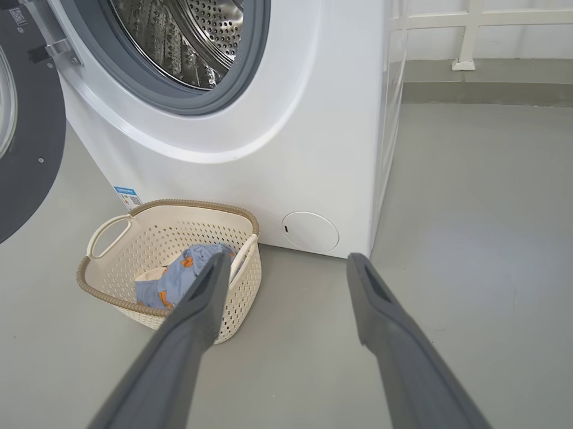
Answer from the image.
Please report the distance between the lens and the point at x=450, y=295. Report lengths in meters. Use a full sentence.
The distance from the camera to the point at x=450, y=295 is 0.478 meters.
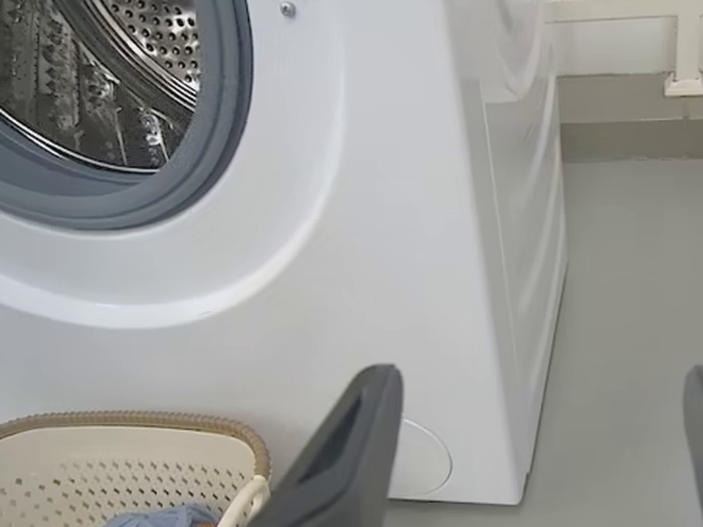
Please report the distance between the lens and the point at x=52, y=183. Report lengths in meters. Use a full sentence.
The distance from the camera to the point at x=52, y=183 is 0.584 meters.
